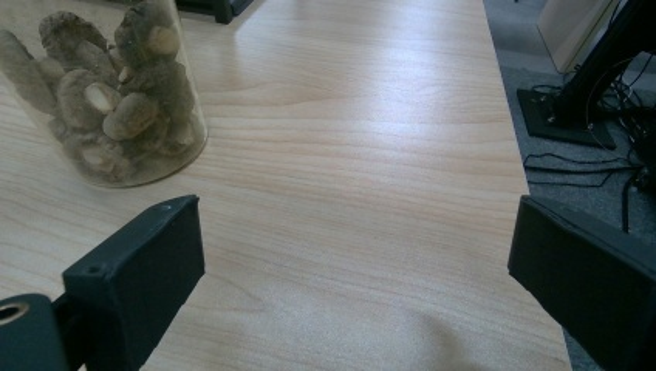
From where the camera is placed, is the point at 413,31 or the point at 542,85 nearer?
the point at 413,31

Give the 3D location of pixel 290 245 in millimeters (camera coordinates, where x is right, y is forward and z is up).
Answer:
(-15, 134, -24)

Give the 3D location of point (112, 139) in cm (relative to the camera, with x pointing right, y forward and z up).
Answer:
(-8.4, 13.1, 1.8)

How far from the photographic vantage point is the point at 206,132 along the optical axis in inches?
6.72

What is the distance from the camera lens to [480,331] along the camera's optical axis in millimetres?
116

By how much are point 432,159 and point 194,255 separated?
12.5cm

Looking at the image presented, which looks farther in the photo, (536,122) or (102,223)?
(536,122)

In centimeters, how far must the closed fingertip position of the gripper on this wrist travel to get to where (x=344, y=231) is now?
3.0

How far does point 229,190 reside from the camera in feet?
0.493

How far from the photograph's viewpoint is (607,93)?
1.359 m

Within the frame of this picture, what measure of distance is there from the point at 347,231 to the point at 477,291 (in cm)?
5.4

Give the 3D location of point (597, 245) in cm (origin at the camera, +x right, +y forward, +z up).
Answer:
(5.3, 6.6, -1.2)

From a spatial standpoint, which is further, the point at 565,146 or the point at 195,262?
the point at 565,146

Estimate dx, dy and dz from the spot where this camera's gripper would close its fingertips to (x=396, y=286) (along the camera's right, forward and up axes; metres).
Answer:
(0.017, 0.013, -0.031)

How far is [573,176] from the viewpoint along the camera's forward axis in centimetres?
112.7

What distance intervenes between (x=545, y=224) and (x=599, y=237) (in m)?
0.012

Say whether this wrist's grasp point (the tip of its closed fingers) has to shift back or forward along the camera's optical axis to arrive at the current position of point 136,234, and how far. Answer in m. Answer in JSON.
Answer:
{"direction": "back", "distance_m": 0.045}

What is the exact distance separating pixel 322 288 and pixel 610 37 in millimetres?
1390

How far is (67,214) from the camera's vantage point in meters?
0.138

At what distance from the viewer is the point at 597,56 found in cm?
110.4

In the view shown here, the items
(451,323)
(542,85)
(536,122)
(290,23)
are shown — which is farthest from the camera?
(542,85)

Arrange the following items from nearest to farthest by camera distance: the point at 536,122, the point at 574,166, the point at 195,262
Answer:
the point at 195,262 → the point at 574,166 → the point at 536,122

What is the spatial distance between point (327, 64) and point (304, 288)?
0.157 metres

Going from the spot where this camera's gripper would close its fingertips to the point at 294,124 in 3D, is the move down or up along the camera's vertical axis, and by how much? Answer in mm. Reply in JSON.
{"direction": "up", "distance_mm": 39}

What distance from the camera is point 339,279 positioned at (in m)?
0.126

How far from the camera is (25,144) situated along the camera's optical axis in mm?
162

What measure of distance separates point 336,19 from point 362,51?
5.4 centimetres
